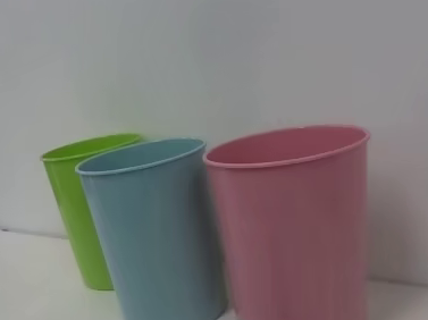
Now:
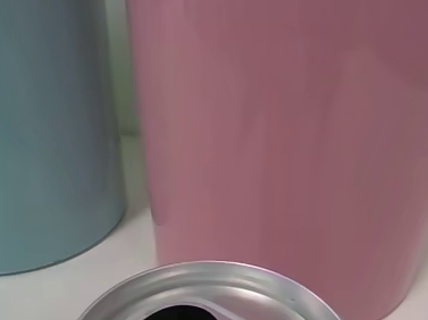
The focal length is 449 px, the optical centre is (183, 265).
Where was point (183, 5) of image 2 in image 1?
[235, 241]
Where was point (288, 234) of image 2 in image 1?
[281, 316]
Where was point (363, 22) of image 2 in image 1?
[289, 248]
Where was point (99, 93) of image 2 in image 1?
[212, 254]
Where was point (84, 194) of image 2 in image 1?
[205, 298]
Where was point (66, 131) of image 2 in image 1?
[198, 272]
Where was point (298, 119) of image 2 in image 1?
[275, 276]
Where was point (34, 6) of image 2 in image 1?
[187, 229]
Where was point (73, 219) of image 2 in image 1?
[200, 310]
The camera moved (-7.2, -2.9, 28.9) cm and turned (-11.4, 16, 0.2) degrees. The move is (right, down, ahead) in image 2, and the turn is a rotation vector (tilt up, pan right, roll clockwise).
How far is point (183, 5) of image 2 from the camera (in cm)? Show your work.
Same point in image 1: (235, 241)
Lens distortion: too large to triangulate
Depth by eye ≈ 14.2 cm
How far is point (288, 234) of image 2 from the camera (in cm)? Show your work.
Same point in image 1: (281, 316)
Lens distortion: small
With the camera's turn undone = (281, 316) rotated by (11.4, -16, -0.2) degrees = (154, 226)
Shift in x = 154 - 288 = -134 px
Pixels from centre = 154 - 183 = -29 px
Depth = (focal length × move right - pixels from centre × move ahead) / shift = (449 × (-7.2) - (-29) × 28.9) / (-134) = (-3232.8 - (-838.1)) / (-134) = -2394.7 / (-134) = 17.9 cm
